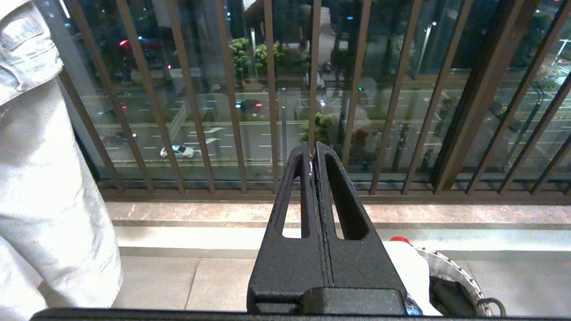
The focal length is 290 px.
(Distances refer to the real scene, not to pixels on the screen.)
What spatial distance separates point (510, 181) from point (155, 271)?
146.6 cm

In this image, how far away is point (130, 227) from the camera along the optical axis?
1.222 m

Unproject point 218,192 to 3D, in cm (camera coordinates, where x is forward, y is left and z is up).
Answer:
(116.7, 25.4, -10.9)

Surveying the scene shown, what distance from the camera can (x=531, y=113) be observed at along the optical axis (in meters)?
0.942

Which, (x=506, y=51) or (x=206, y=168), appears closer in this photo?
(x=506, y=51)

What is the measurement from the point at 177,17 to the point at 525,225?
1.373 meters

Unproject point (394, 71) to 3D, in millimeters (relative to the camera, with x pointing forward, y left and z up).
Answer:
(857, -328, 274)

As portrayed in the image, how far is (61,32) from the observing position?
81.8 centimetres

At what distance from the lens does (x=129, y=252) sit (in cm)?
129.8

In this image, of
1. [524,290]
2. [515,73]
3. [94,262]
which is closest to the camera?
[94,262]

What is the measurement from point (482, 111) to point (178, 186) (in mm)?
1102

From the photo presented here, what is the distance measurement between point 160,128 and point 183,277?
0.642 meters

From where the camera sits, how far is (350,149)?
3.448ft

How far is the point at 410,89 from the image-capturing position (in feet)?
2.957

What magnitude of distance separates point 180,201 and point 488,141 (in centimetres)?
117.3

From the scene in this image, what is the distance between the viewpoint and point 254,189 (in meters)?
1.171

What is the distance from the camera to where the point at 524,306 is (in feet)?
3.636

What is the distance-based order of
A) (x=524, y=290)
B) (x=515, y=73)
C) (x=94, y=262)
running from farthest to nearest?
1. (x=524, y=290)
2. (x=515, y=73)
3. (x=94, y=262)

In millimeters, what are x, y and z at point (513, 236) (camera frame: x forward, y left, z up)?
(1166, -931, -291)

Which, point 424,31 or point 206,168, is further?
point 206,168

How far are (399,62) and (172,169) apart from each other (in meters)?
0.860

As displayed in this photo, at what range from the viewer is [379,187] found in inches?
45.68
